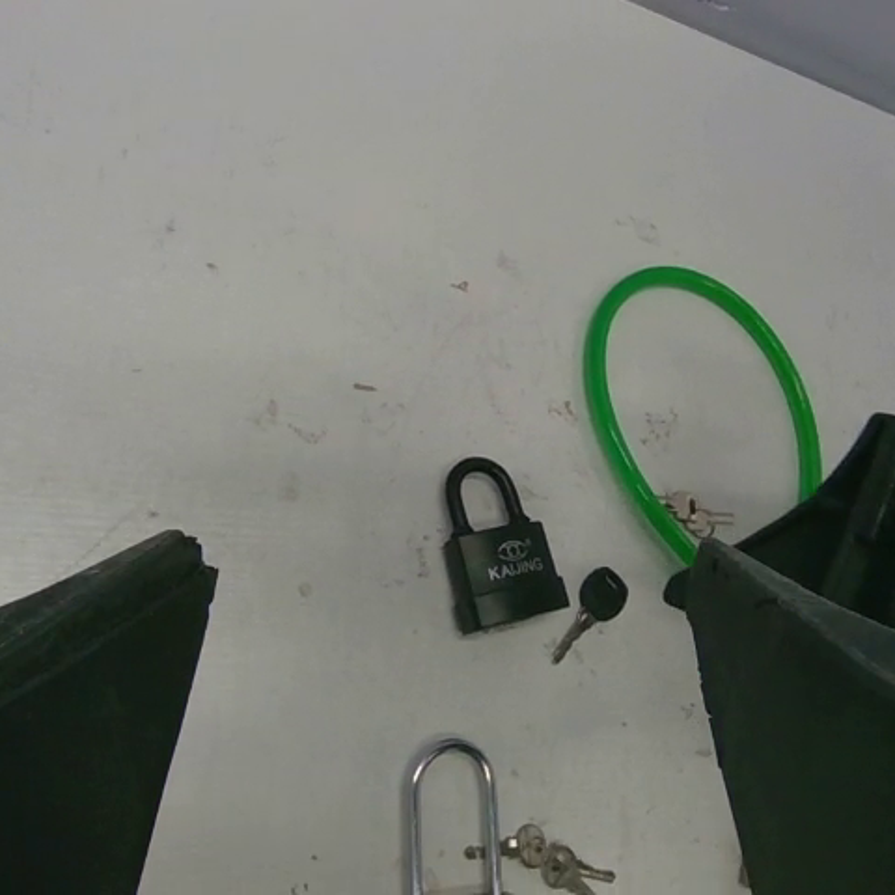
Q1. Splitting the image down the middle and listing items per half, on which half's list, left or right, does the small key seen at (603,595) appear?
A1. Right.

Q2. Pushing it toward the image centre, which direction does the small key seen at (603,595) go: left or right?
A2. Left.

